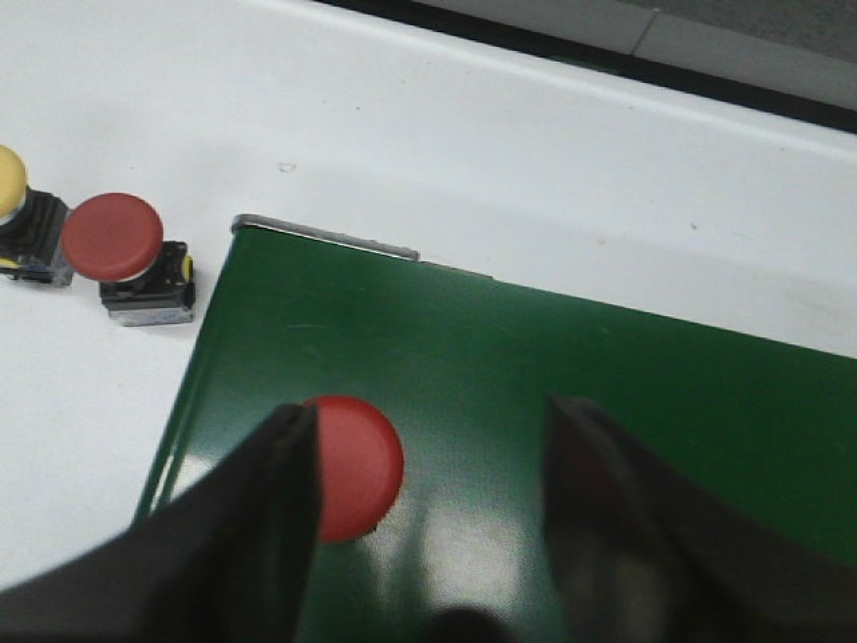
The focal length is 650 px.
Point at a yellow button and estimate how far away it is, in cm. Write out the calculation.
Pixel: (14, 173)
Endpoints: (13, 152), (13, 209)
Apparent span = 209 - 152 = 57 px
Physical span ≈ 2.4 cm
Distance = focal length * physical span / apparent span = 650 * 2.4 / 57 = 27.4 cm
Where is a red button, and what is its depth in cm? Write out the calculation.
Pixel: (114, 231)
Endpoints: (62, 237), (162, 237)
Apparent span = 162 - 62 = 100 px
Physical span ≈ 3.7 cm
Distance = focal length * physical span / apparent span = 650 * 3.7 / 100 = 24.1 cm
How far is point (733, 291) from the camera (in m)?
0.359
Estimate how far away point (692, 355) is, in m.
0.271
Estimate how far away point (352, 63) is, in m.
0.386
